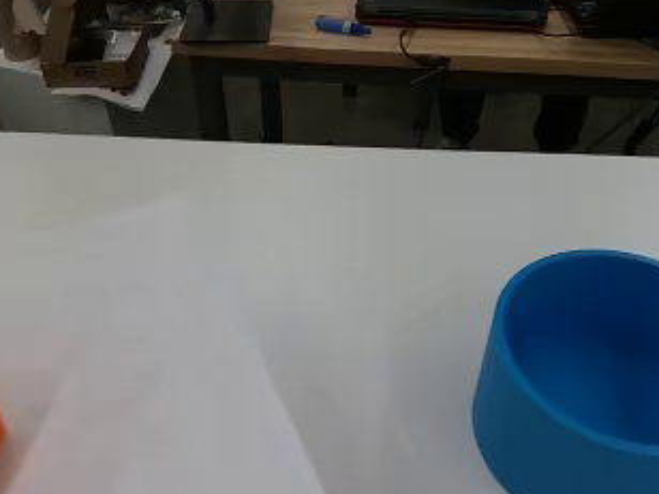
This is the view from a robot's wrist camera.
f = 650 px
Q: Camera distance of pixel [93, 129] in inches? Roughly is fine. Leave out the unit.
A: 64
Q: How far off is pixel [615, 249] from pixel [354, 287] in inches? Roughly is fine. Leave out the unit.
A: 10
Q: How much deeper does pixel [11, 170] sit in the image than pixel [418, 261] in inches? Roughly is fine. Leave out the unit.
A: 5
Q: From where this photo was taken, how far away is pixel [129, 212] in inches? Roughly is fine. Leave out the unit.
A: 27
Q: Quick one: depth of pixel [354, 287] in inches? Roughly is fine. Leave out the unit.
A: 23
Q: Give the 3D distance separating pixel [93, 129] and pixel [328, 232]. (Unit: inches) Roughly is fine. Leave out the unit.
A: 46
